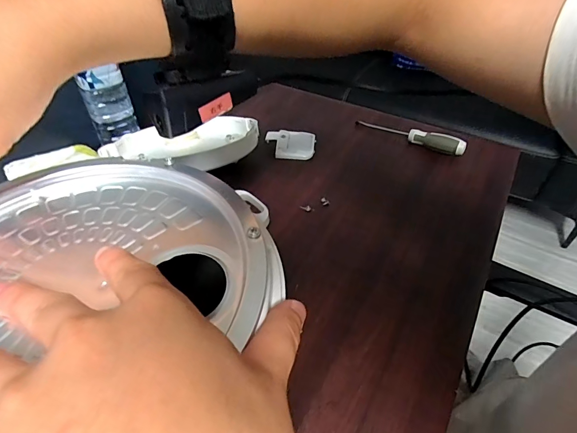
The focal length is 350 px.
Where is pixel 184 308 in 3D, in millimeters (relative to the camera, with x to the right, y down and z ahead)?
(-34, 30, 115)

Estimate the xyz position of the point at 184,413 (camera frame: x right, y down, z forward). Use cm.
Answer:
(-2.4, 4.5, 8.1)

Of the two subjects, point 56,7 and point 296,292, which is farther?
point 296,292

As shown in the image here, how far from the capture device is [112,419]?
8.0cm

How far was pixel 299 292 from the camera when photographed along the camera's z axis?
0.387 m

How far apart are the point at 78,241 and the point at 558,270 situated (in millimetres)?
1670

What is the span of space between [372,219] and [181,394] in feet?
1.380

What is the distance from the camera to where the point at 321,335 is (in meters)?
0.352

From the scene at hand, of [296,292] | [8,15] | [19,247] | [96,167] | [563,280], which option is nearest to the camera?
[8,15]

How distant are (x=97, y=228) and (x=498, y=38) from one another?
25.7cm

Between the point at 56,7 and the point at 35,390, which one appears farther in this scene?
the point at 56,7

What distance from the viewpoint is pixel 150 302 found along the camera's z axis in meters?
0.112

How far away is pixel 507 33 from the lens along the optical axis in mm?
206

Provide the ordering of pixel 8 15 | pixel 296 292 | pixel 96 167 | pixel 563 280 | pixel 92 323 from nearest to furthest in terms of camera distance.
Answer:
1. pixel 92 323
2. pixel 8 15
3. pixel 96 167
4. pixel 296 292
5. pixel 563 280

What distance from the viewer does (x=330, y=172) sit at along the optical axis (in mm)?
546

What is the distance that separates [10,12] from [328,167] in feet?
1.459

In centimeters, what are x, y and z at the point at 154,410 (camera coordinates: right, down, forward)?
(-3.1, 4.5, 8.1)

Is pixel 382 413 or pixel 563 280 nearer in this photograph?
pixel 382 413

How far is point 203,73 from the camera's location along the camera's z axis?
0.210 meters

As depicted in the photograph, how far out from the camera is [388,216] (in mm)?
486

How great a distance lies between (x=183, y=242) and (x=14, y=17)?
119 millimetres

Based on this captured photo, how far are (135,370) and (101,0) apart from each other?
0.155 m

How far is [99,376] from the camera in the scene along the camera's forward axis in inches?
3.53
